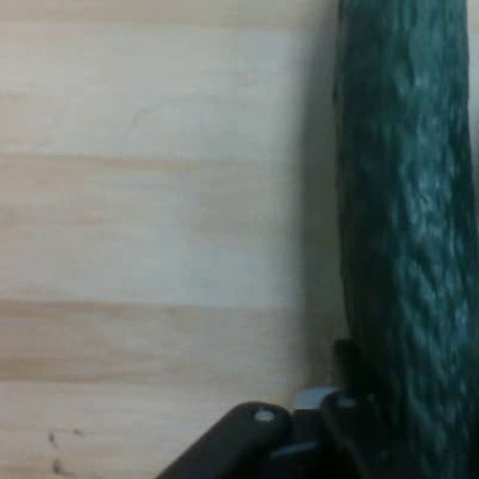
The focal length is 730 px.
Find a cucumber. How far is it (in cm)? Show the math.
Position in the image: (412, 236)
Edge pixels: (340, 227), (475, 220)
Span in pixels = √((475 - 340)² + (227 - 220)²) = 135 px
Actual span ≈ 3.1 cm
Depth = focal length × actual span / span in pixels = 730 × 3.1 / 135 = 16.8 cm
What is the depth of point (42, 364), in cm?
21.3
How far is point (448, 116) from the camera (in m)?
0.17
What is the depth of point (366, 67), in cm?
17.1
